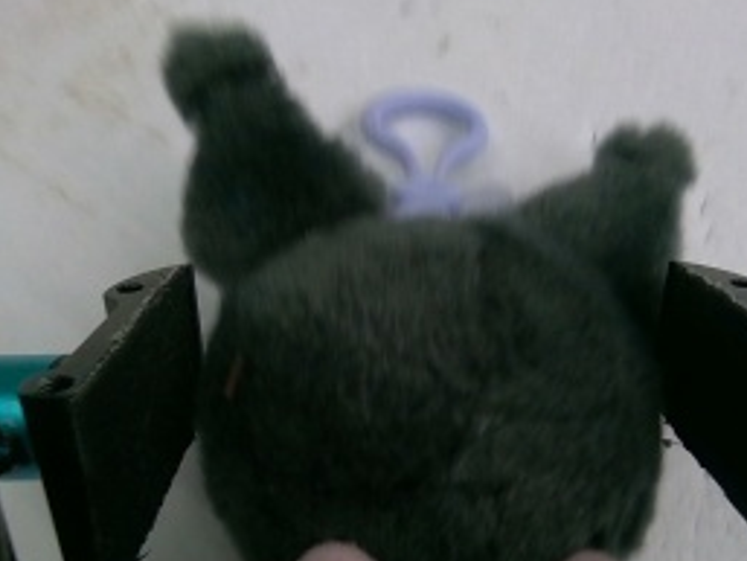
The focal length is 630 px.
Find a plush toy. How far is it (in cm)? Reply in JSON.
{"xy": [431, 402], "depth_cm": 6.9}
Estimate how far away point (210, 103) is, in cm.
9.4
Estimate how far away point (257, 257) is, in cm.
8.6
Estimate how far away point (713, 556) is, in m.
0.114
